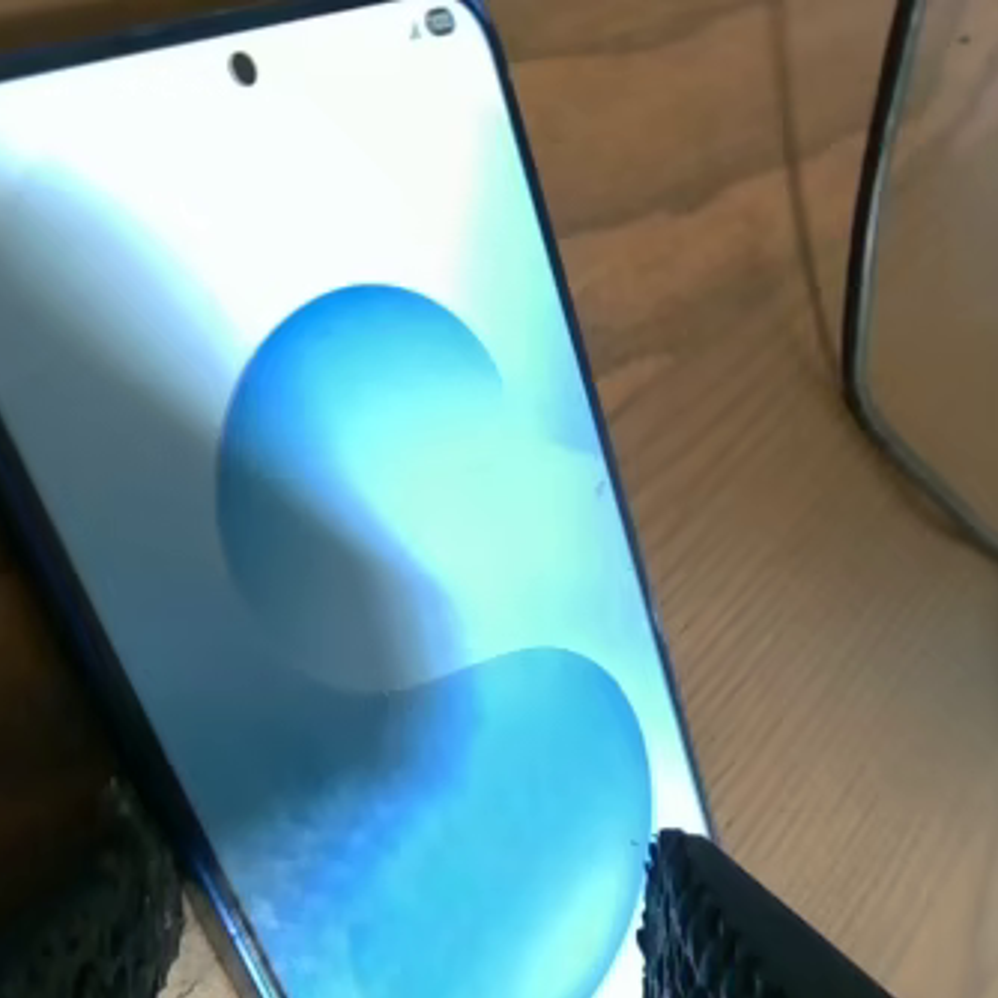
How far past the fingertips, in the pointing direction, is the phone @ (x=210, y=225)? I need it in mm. 21 millimetres or so.
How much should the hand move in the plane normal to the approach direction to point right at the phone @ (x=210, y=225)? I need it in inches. Move 0.7 inches to the left and 2.3 inches up.
